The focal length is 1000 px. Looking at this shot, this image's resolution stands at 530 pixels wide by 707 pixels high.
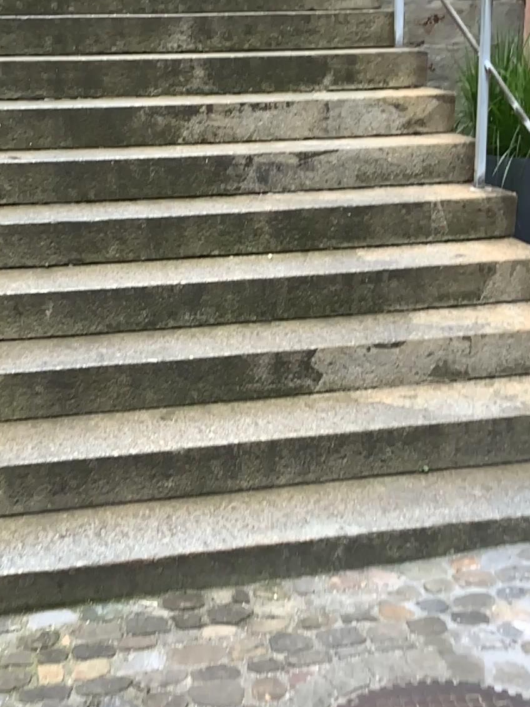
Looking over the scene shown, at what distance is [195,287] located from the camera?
3.52 metres

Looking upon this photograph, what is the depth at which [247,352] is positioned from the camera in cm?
332

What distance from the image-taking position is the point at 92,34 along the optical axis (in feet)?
15.1

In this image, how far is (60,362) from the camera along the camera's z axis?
10.6ft

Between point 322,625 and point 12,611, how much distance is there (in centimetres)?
80

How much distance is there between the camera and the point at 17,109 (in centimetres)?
409

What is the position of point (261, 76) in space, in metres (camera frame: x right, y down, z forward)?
(-0.02, -1.25, 4.56)

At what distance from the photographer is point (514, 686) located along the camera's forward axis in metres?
2.34

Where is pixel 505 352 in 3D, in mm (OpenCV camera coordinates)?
(800, 0, 3389)

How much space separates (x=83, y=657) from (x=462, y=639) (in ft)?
3.09

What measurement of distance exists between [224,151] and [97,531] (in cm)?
188

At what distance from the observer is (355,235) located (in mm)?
3804

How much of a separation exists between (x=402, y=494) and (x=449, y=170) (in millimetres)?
1721

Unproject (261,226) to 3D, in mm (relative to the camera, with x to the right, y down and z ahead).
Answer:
(-14, -477, 3774)

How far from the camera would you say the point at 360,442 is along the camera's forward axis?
3141 mm

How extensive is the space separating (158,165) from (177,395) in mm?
1154

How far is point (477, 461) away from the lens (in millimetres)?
3128

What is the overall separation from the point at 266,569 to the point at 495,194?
6.70 ft
